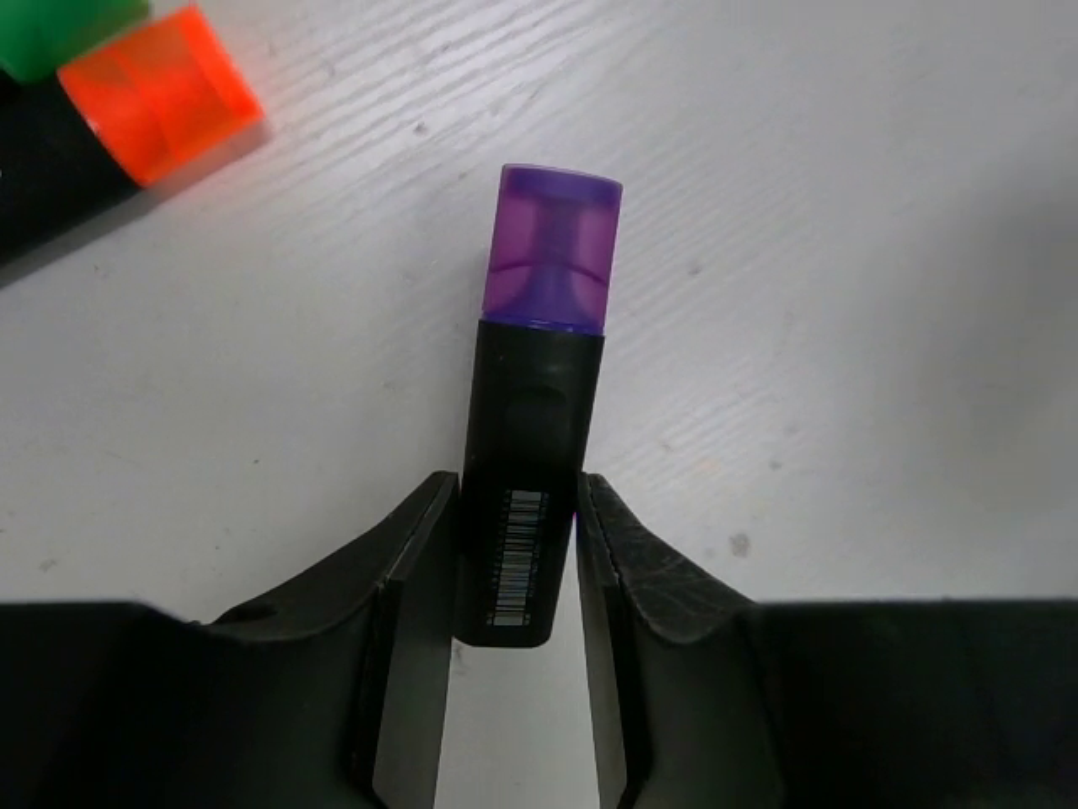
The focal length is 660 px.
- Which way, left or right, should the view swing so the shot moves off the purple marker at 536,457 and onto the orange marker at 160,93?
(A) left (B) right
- A
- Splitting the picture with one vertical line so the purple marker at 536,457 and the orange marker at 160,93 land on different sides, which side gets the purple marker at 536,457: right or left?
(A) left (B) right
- B
